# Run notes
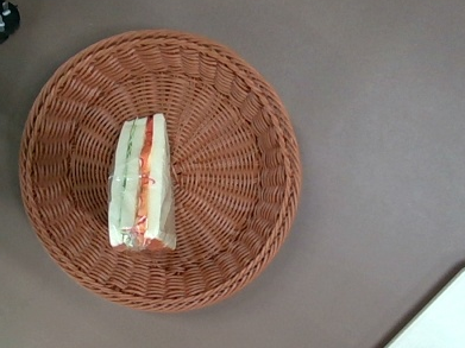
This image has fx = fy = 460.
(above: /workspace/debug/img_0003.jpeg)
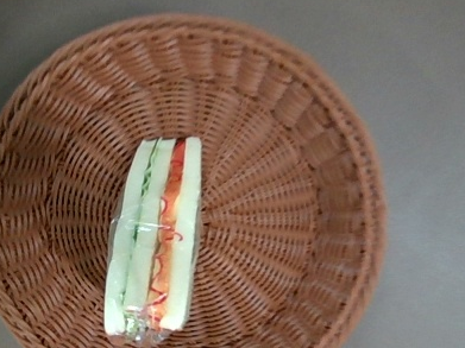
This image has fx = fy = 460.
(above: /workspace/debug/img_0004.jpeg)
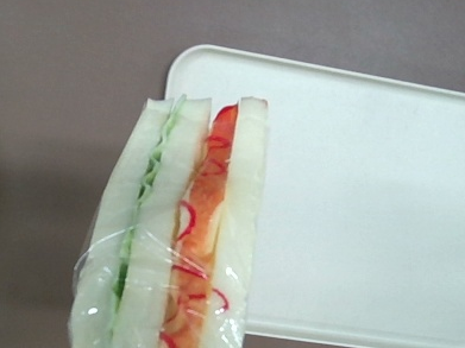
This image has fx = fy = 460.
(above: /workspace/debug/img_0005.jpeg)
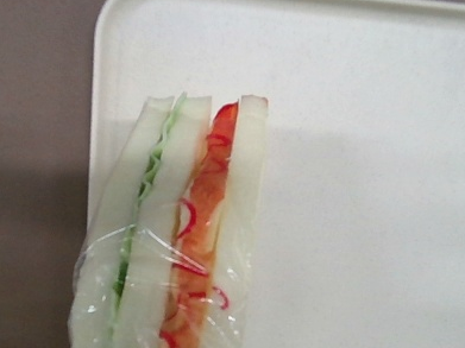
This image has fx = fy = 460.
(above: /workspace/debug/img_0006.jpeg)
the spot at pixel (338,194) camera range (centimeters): 27
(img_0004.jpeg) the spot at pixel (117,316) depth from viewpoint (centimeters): 26
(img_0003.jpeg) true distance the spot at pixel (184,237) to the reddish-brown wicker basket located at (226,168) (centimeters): 9
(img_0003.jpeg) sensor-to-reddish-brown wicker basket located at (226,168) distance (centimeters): 51
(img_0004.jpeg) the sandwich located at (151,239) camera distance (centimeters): 29
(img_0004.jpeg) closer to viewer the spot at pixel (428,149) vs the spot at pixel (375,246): spot at pixel (375,246)
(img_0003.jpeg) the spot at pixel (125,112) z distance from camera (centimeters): 51
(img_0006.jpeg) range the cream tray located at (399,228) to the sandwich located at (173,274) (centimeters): 19
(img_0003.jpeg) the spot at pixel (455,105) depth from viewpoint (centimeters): 52
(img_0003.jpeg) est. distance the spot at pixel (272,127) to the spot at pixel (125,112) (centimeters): 16
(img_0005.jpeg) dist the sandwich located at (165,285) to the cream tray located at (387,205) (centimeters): 38
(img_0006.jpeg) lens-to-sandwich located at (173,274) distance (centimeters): 11
